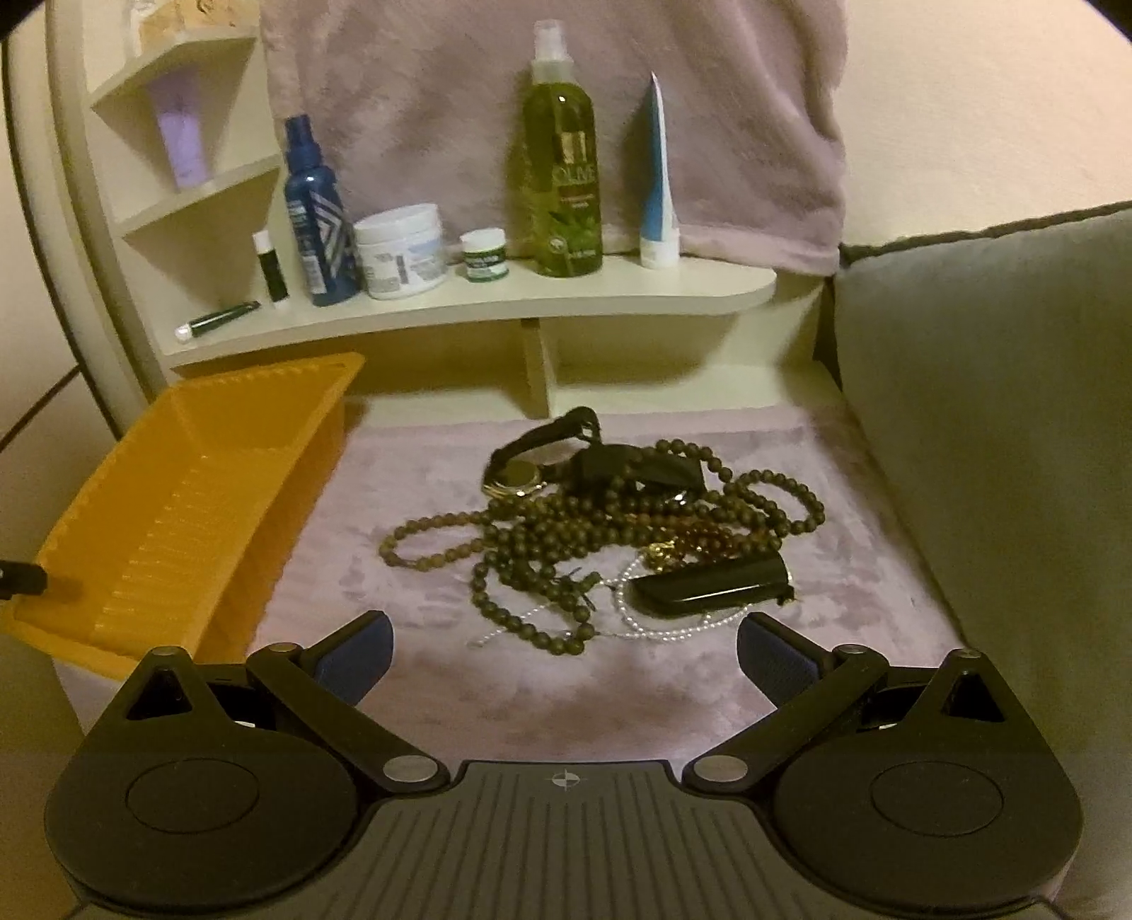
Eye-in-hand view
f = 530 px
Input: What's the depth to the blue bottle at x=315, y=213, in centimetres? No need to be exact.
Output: 32 centimetres
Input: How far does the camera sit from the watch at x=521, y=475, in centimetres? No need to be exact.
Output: 33 centimetres
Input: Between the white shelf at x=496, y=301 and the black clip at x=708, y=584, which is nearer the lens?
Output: the black clip
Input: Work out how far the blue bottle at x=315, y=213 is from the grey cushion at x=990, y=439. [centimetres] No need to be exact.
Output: 44 centimetres
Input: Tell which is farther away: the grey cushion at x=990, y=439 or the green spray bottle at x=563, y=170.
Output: the green spray bottle
